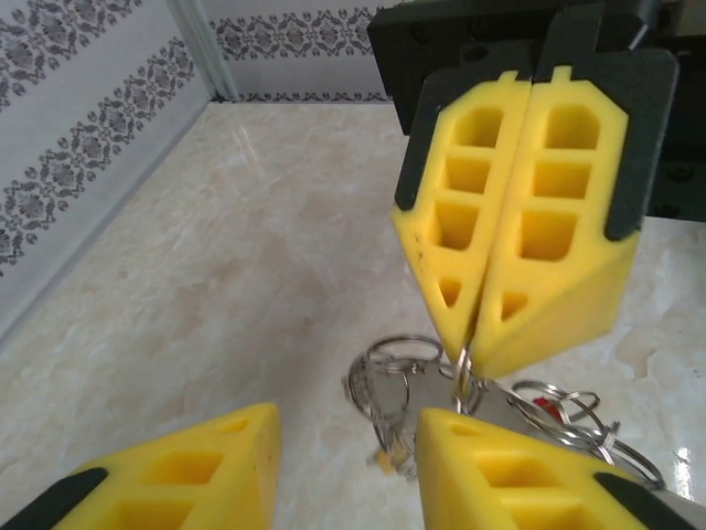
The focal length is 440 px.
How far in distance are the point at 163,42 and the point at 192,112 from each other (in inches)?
4.48

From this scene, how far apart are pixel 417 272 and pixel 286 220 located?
45.1cm

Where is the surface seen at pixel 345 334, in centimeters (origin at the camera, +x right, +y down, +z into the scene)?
(0.0, 6.2, 41.7)

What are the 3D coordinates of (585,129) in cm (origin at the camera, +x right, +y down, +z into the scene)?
(5.1, -2.9, 9.1)

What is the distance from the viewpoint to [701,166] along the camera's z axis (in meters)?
0.12

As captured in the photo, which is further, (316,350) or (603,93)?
(316,350)

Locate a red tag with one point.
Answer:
(542, 404)

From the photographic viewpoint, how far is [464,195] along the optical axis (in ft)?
0.32

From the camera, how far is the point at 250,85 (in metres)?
0.81

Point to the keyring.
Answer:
(399, 352)

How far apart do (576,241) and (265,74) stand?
2.614ft

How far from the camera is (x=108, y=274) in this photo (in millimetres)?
537

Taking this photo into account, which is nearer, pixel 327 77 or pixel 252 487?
pixel 252 487

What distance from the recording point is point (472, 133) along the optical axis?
10.4 centimetres

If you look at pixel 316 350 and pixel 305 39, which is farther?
pixel 305 39

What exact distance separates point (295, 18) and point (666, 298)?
62.9cm

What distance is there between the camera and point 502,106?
0.10m

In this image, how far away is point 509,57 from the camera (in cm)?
10.1

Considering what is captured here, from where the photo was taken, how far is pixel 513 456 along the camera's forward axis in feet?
0.23
